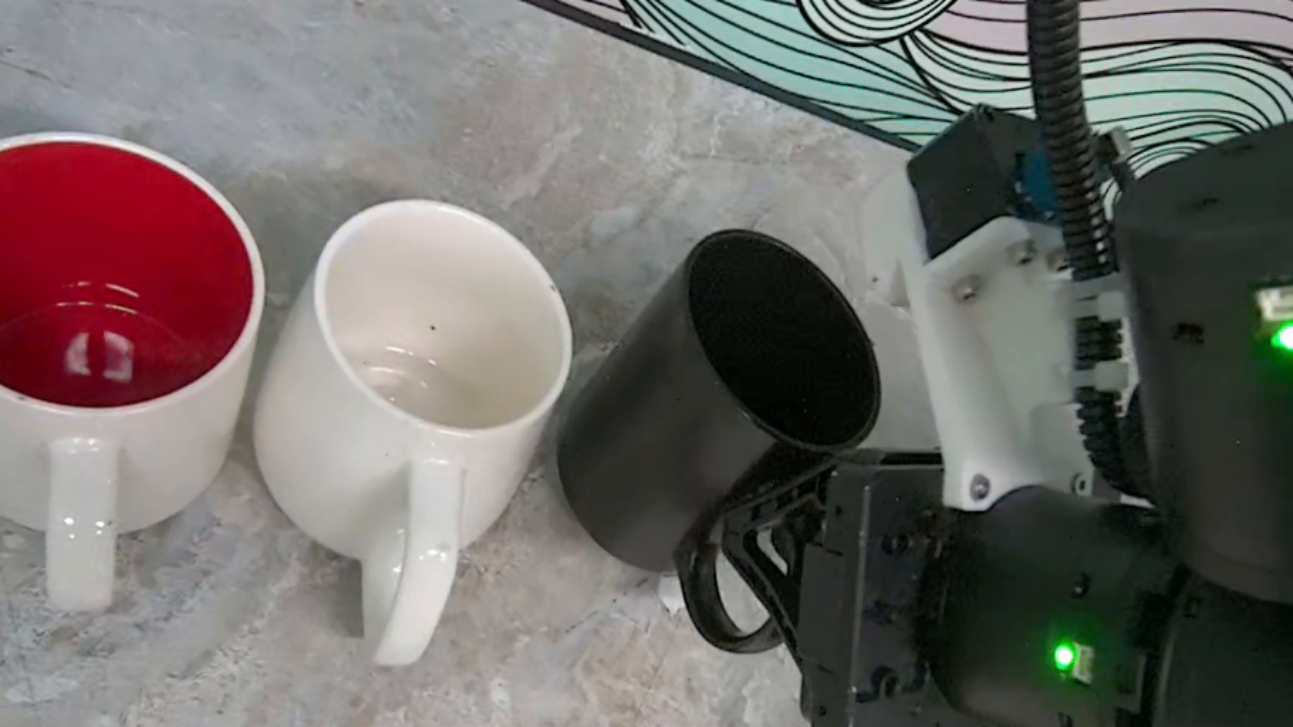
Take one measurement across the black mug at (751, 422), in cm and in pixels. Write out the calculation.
Actual size ≈ 11.7 cm
Edges: (638, 567), (848, 300)
Size in pixels = √((848 - 638)² + (567 - 300)²) = 340 px
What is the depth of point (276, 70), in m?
0.415
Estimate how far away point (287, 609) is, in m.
0.318
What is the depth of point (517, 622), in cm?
35.6
